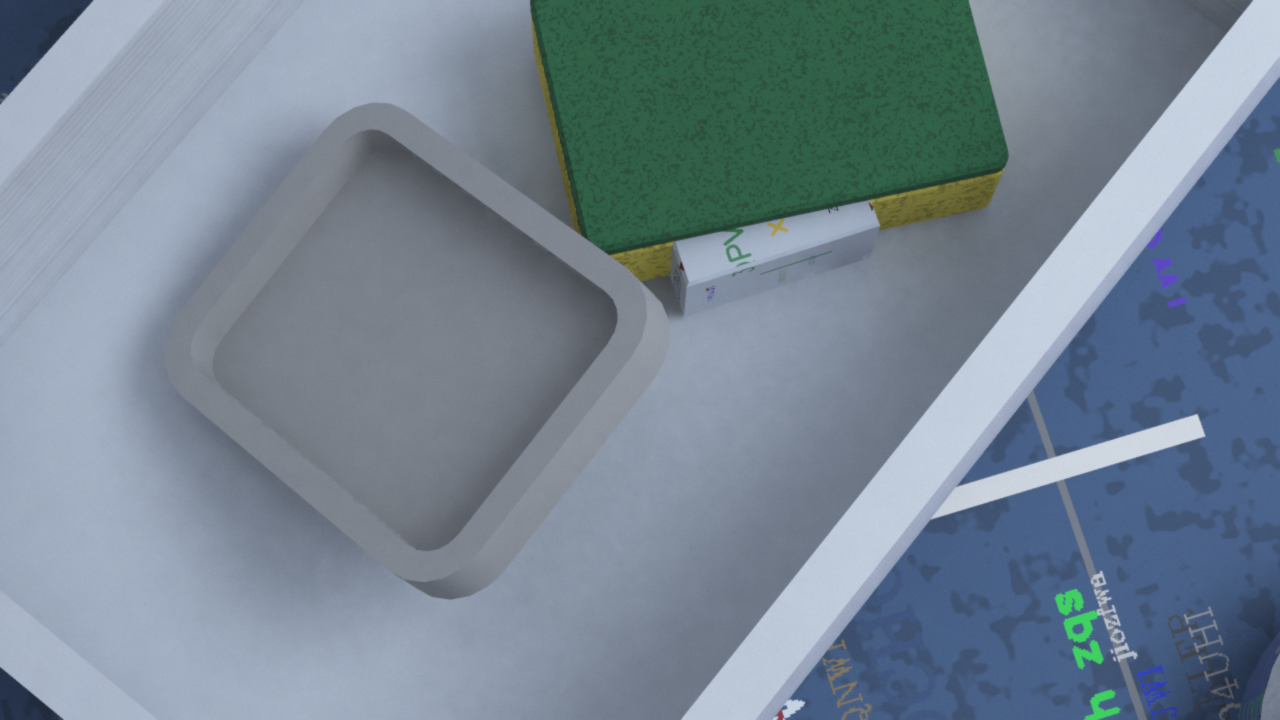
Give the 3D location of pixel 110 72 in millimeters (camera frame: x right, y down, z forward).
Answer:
(-110, -60, 633)

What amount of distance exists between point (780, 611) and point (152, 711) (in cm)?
15.3

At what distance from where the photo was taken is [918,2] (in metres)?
0.672

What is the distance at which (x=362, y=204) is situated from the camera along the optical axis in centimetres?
68.1

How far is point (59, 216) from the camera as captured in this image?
0.664m

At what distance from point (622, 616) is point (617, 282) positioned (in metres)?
0.083

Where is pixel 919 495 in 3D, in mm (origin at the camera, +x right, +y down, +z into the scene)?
(56, 27, 608)

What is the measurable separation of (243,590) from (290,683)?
23mm

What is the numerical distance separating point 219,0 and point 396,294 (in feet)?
0.245

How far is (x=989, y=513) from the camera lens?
0.684 meters

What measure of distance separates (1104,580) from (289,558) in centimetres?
18.2

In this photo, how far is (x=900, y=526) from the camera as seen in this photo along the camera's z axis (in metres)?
0.606

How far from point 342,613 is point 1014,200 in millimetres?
180

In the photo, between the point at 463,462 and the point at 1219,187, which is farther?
the point at 1219,187

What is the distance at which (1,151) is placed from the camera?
0.623 m

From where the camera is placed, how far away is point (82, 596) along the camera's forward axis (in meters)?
0.674

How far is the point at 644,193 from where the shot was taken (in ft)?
2.170

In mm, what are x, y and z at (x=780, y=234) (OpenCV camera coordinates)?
(31, -28, 667)

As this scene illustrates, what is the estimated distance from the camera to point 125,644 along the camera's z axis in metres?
0.672
